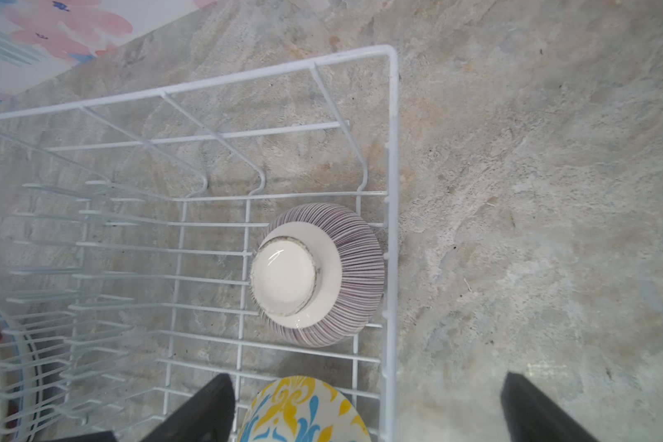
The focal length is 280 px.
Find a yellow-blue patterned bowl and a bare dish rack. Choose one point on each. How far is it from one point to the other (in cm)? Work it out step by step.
Yellow-blue patterned bowl: pixel (303, 436), depth ≈ 19.0 cm
Bare dish rack: pixel (81, 358), depth ≈ 34.2 cm
Difference in the image plane ≈ 30.8 cm
Depth difference = 34.2 − 19.0 = 15.2 cm
Straight-line distance = √(difference in the image plane² + depth difference²) = √(30.8² + 15.2²) = 34.3 cm
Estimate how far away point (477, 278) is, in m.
0.229
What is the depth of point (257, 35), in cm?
31.6
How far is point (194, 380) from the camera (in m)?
0.294
